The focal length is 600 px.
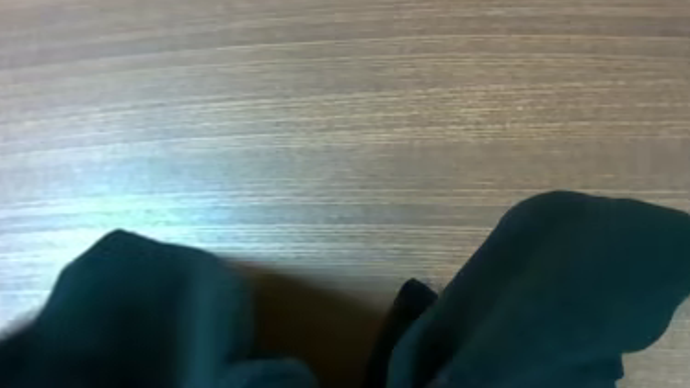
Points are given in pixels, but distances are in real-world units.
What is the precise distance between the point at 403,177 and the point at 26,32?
34.4cm

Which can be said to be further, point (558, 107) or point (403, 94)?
point (403, 94)

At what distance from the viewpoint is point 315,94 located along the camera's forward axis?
0.426 meters

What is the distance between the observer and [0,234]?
1.550 feet

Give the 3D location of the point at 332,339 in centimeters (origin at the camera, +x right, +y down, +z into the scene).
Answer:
(-0.8, 9.3, 37.9)

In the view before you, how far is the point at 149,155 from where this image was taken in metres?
0.452

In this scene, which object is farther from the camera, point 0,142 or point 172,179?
point 0,142

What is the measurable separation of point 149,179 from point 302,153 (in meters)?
0.118

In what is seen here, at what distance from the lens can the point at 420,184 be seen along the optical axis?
0.388 meters

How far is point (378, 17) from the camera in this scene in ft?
1.404

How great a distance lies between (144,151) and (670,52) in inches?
14.43

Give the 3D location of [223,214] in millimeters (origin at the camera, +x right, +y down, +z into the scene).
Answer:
(-84, 15, 423)

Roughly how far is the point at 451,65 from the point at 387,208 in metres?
0.106

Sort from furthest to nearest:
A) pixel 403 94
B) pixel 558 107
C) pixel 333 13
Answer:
pixel 333 13, pixel 403 94, pixel 558 107

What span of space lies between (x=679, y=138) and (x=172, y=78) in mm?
354

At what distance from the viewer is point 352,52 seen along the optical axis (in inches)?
16.79

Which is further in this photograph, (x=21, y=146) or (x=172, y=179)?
(x=21, y=146)

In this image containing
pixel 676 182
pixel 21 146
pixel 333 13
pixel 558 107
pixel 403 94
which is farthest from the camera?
pixel 21 146

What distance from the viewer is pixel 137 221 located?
0.441 metres

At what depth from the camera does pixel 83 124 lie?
476 mm

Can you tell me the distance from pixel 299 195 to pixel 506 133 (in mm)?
144

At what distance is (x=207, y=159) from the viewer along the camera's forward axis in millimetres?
438

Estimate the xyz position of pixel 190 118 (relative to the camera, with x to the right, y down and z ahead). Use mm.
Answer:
(-112, -54, 450)
